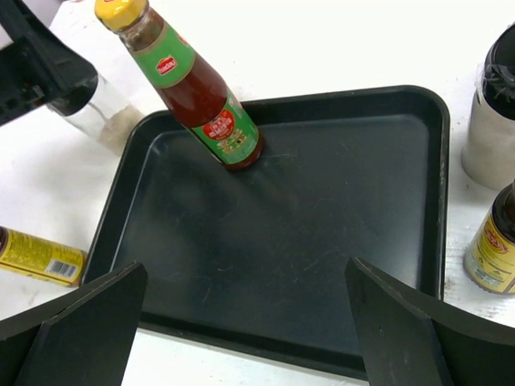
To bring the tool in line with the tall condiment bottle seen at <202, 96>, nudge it left.
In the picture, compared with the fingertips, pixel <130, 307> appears lower.
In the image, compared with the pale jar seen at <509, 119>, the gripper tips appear lower.
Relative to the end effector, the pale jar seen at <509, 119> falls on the right.
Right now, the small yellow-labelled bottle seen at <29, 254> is 0.288 m from the gripper tips.
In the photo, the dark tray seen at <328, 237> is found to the right of the gripper.
